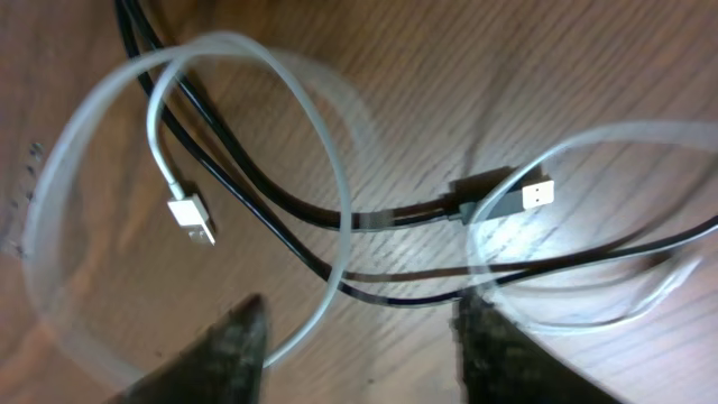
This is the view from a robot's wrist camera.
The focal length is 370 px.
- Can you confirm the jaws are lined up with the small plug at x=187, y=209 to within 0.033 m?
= no
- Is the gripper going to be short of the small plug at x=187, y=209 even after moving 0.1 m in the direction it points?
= no
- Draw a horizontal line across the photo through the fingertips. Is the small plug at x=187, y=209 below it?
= no
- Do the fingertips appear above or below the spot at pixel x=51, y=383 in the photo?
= above
